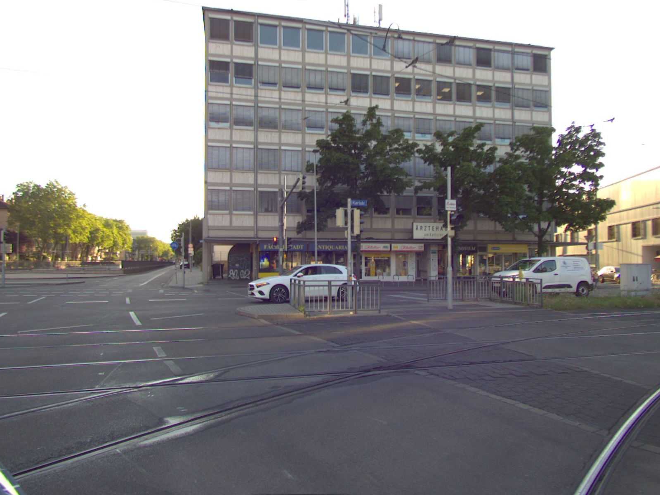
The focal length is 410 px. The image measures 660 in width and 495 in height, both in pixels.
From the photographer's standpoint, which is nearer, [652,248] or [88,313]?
[88,313]

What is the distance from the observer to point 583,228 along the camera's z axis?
100ft

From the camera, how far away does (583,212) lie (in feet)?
93.3

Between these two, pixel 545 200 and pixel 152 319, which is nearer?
pixel 152 319

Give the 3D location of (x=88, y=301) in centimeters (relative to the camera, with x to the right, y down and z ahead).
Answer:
(-959, 208, 1574)

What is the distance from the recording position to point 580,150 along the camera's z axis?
99.7 ft

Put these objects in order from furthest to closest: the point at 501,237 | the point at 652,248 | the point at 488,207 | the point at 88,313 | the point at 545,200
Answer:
the point at 652,248
the point at 501,237
the point at 545,200
the point at 488,207
the point at 88,313

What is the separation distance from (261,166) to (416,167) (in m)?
12.4

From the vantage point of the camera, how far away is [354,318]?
11.2 metres

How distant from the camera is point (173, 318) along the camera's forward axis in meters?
10.9

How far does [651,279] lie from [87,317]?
20733 millimetres

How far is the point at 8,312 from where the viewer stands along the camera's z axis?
1163 centimetres

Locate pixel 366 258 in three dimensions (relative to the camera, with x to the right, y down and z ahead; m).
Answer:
(2.81, 0.82, 32.04)

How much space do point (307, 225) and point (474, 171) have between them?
36.6 ft

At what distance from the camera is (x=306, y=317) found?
11169mm

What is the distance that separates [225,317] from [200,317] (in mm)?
659

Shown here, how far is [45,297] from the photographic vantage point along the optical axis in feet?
56.0

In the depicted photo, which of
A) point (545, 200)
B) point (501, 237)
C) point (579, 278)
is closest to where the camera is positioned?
point (579, 278)

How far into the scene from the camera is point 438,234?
3168 centimetres

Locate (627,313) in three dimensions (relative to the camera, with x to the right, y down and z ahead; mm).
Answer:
(9270, 1992, 13484)

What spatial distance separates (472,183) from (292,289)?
688 inches

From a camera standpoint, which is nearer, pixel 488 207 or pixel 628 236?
pixel 488 207

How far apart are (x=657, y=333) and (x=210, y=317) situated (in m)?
10.6
